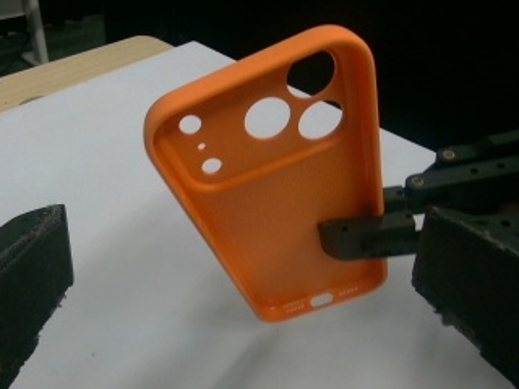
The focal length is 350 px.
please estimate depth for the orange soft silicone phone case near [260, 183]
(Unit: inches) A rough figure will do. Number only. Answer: 6
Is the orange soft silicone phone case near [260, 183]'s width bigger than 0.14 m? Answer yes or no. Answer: no
